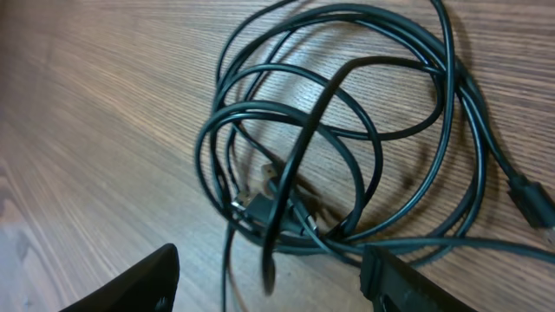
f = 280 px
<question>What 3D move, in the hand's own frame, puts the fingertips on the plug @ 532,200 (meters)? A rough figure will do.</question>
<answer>right 0.10 metres, up 0.01 metres, forward 0.02 metres</answer>
